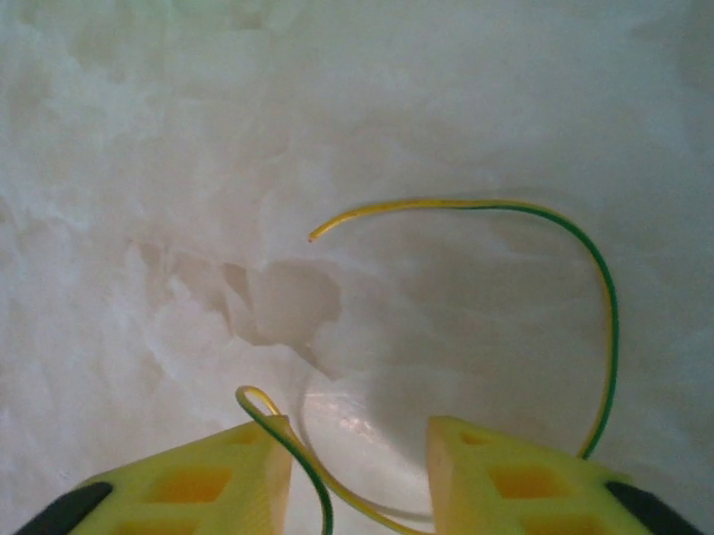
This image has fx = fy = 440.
Which is nearer to the camera, would you say: the spot at pixel (x=471, y=470) or the spot at pixel (x=104, y=236)?
Answer:
spot at pixel (x=471, y=470)
Which is nearer to the camera, would you say: the spot at pixel (x=688, y=284) or the spot at pixel (x=329, y=397)?
Answer:
spot at pixel (x=688, y=284)
Which is nearer to the camera, would you say: the spot at pixel (x=268, y=342) or the spot at pixel (x=19, y=276)?
Answer:
spot at pixel (x=268, y=342)
Quick check: how far is the spot at pixel (x=471, y=470) from the spot at pixel (x=428, y=31)? Give it in cm. Just the number.
Answer:
8.9
